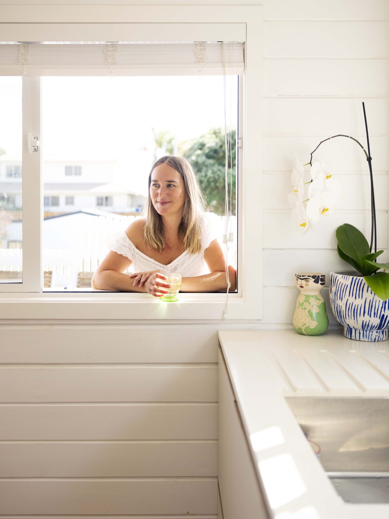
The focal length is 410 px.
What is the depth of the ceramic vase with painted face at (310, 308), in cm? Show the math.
Edge pixels: (311, 272), (310, 335)
Actual size ≈ 21.2 cm
Size in the image = √((311 - 310)² + (335 - 272)²) = 63 px
Distance from the camera = focal length × actual size / size in the image = 410 × 21.2 / 63 = 138.0 cm
